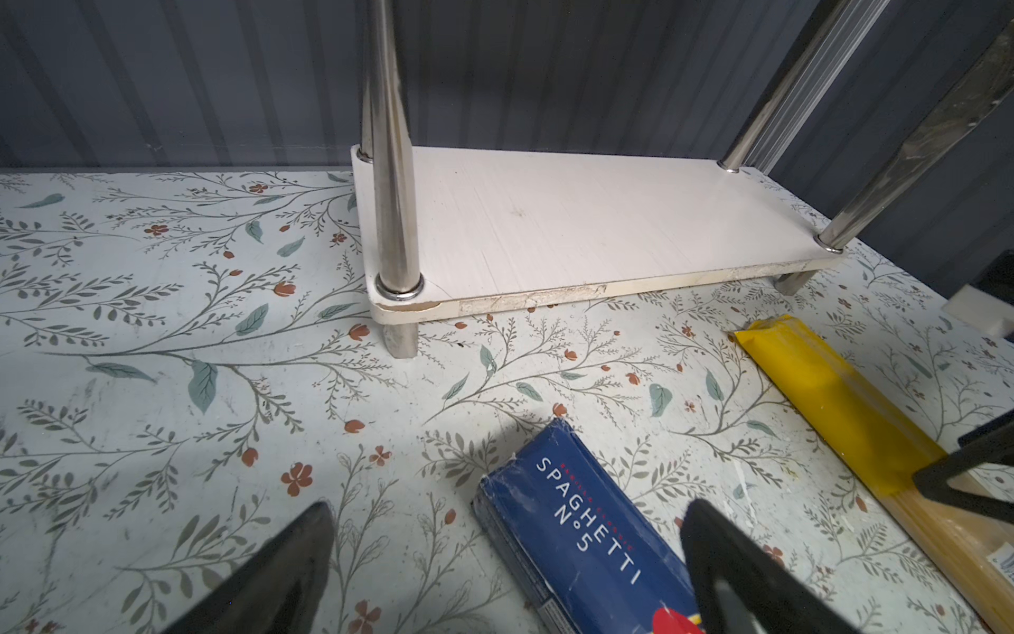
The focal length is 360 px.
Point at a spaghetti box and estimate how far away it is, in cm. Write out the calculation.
Pixel: (603, 577)
Endpoints: (533, 603), (640, 514)
Size in pixels = sqrt((640 - 533)^2 + (603 - 514)^2) = 139 px
True size ≈ 7.0 cm
Depth = focal length * true size / size in pixels = 360 * 7.0 / 139 = 18.1 cm
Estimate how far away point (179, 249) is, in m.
0.29
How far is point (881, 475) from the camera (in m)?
0.27
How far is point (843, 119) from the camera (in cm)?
63.6
